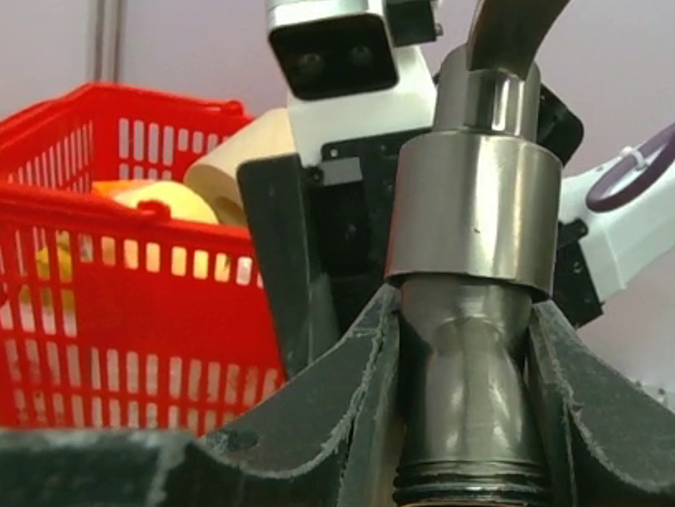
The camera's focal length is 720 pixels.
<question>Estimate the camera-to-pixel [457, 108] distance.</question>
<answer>~12.2 cm.</answer>
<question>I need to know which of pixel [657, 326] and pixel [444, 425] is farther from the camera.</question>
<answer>Pixel [657, 326].</answer>
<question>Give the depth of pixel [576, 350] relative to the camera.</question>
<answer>~10.4 cm.</answer>
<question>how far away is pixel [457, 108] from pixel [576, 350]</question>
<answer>~4.7 cm.</answer>
